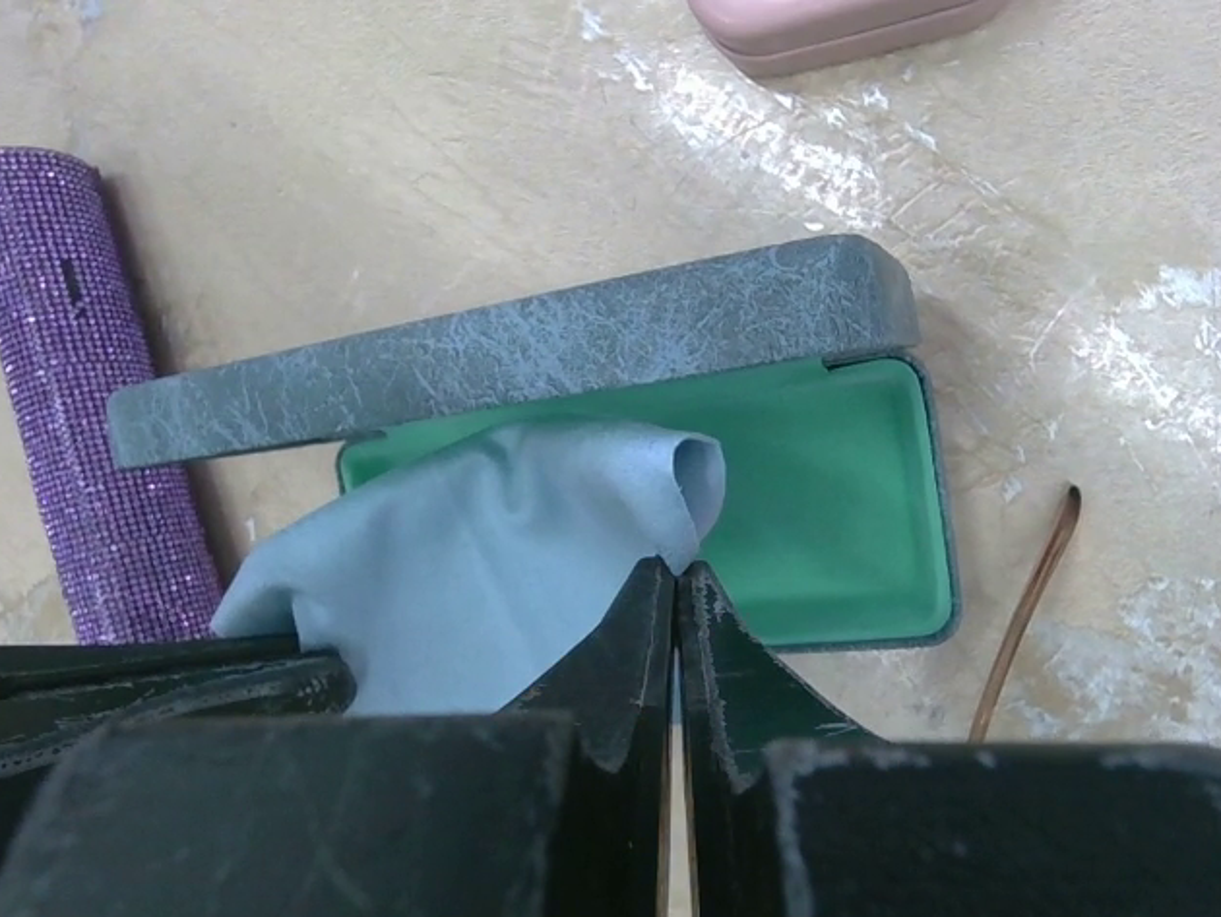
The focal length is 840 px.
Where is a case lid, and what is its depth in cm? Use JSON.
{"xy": [809, 299], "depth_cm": 11.8}
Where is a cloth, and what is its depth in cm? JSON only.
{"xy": [448, 572], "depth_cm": 17.6}
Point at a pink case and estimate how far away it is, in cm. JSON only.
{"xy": [780, 37], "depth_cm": 17.2}
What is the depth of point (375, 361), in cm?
14.4
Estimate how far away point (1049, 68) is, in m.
0.177
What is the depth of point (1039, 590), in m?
0.193
